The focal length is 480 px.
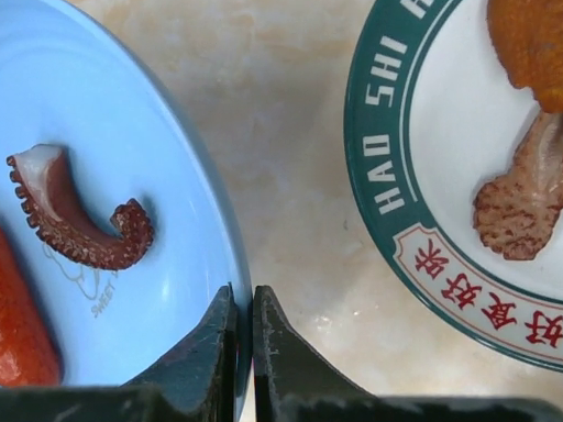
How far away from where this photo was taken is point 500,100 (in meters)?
0.201

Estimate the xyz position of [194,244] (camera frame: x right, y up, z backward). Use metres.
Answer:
(-0.028, -0.011, -0.153)

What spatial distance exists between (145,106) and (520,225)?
0.501 feet

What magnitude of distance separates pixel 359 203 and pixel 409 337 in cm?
7.4

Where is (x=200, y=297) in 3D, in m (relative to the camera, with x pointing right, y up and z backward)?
(-0.027, -0.029, -0.155)

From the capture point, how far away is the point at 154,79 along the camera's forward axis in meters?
0.125

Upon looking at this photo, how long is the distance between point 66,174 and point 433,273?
15.3cm

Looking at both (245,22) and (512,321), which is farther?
(245,22)

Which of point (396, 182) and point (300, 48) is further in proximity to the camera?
point (300, 48)

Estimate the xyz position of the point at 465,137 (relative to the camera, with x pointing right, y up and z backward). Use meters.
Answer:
(0.078, 0.031, -0.206)

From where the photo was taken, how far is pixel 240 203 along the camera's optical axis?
25.1cm

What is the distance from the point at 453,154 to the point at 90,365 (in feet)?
0.586

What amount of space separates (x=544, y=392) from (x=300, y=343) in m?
0.174

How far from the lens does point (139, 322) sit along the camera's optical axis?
0.574 ft

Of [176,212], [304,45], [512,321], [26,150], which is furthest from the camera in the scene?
[304,45]

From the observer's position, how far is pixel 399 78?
0.676 feet

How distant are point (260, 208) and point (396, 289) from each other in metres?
0.079

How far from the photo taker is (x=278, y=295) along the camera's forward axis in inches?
9.81

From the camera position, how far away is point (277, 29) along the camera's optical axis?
235mm

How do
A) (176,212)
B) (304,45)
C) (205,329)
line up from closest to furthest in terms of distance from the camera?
(205,329) < (176,212) < (304,45)

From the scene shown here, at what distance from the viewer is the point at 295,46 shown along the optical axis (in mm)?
233

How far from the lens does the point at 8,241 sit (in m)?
0.200

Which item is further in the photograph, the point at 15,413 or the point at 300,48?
the point at 300,48
